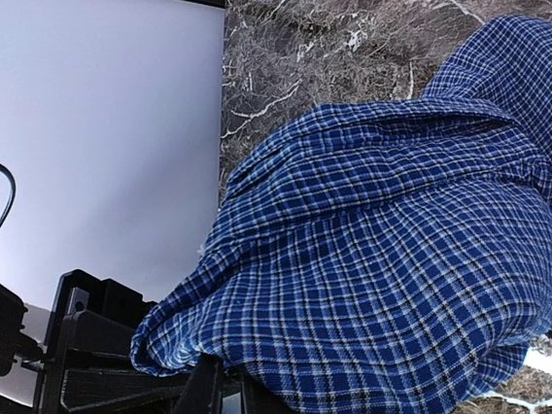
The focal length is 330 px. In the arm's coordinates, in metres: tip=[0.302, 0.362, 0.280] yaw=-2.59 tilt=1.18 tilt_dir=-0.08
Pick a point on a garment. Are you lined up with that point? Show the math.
Garment: at (371, 277)
Where the gripper would land if it went straight down: (508, 259)
Gap right in the image ≈ 0.012 m, ignoring height (the point only appears left of the landing spot because of the viewpoint)
Gap up in the image ≈ 0.020 m, ignoring height (the point only appears below the landing spot because of the viewpoint)
Image right, in the arm's axes = (cos(yaw), sin(yaw)) = (cos(-2.59), sin(-2.59)) = (-0.852, -0.524)
Image up, in the arm's axes = (-sin(yaw), cos(yaw)) = (0.524, -0.852)
Move = gap right · image right + gap up · image up = 0.012 · (-0.852, -0.524) + 0.020 · (0.524, -0.852) = (0.000, -0.023) m
Target = tip + move = (0.302, 0.362) + (0.000, -0.023) = (0.302, 0.339) m
Length of the move = √(0.000² + (-0.023)²) = 0.023 m
Lined up (within 0.02 m)? 0.023 ≥ 0.02, so no
